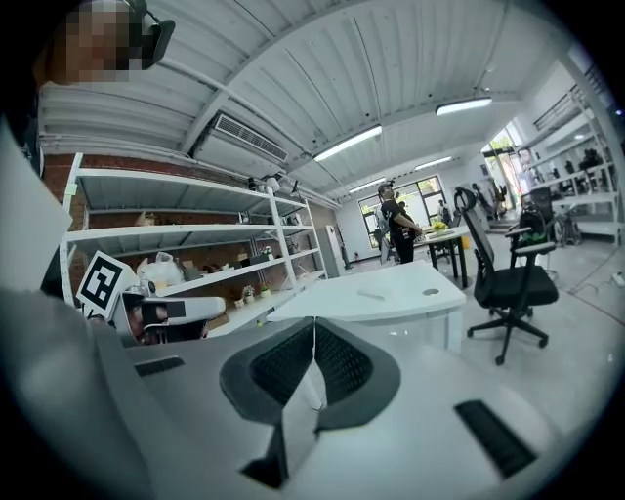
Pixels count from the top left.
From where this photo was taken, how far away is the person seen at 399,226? approx. 181.9 cm
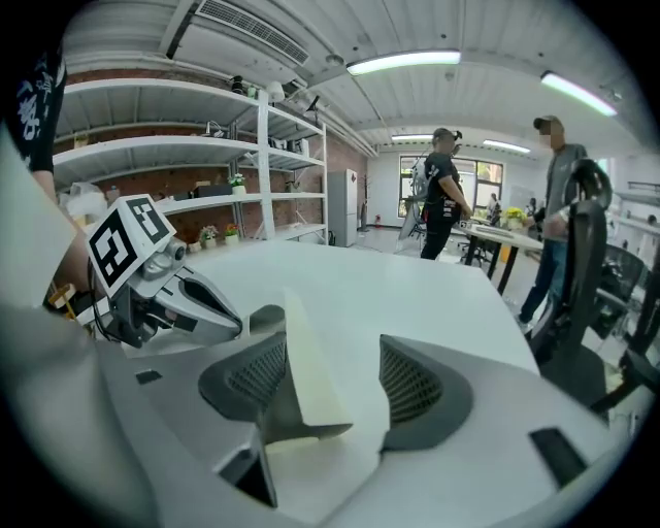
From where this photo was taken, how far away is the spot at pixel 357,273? approx. 36.0 cm
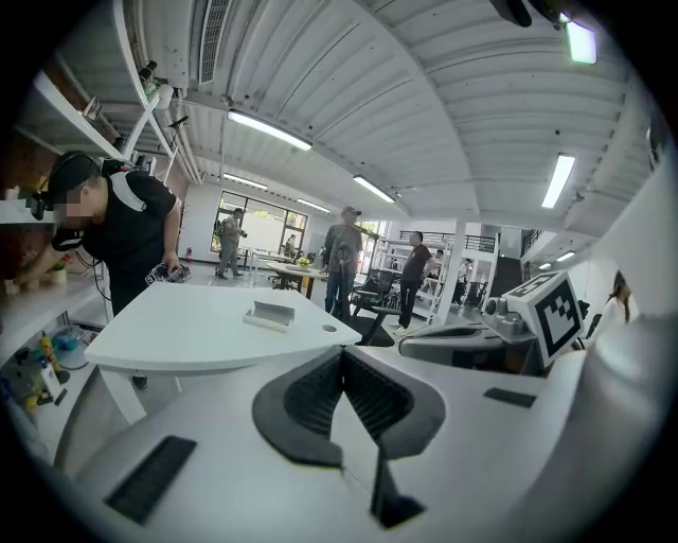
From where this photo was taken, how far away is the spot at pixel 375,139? approx. 201.5 cm
